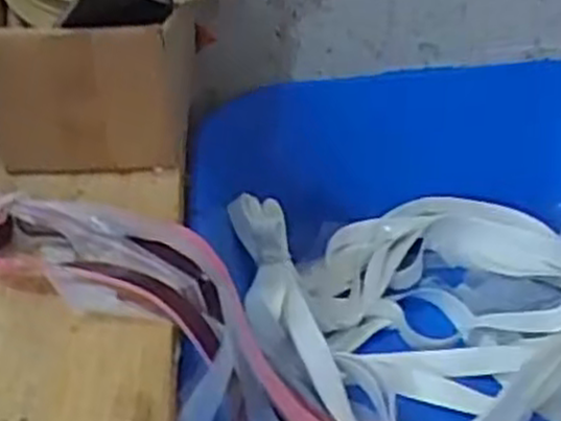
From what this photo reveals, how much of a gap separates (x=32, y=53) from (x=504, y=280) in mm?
530

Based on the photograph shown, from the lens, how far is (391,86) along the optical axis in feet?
3.10

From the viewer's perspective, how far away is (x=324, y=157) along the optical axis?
1.03 m

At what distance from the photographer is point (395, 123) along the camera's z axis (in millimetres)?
989

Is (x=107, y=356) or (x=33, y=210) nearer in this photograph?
(x=107, y=356)

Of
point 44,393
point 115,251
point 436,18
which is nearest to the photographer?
point 44,393

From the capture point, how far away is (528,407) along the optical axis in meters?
0.75

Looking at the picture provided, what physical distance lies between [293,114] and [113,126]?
32.1 cm

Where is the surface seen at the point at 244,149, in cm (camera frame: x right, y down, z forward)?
(-4.4, -7.5, 101.3)

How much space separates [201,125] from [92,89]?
0.30 m

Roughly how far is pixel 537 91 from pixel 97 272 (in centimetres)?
58.8

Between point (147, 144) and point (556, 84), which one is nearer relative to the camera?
point (147, 144)

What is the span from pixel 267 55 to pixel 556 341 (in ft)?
1.43

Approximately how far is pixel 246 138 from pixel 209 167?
0.06m

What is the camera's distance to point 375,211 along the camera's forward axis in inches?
43.05

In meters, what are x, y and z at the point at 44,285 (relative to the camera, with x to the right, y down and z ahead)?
(-0.179, 0.057, 0.610)

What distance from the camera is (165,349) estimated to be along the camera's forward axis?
22.29 inches

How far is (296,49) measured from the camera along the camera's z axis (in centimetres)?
95.9

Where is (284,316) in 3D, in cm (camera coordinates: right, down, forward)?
(0.3, 9.8, 77.6)

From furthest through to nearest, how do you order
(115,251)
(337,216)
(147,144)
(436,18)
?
(337,216) > (436,18) > (147,144) > (115,251)

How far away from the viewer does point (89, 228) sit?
626 mm

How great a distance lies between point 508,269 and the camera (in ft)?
2.95

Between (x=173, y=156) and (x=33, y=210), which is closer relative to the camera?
(x=33, y=210)
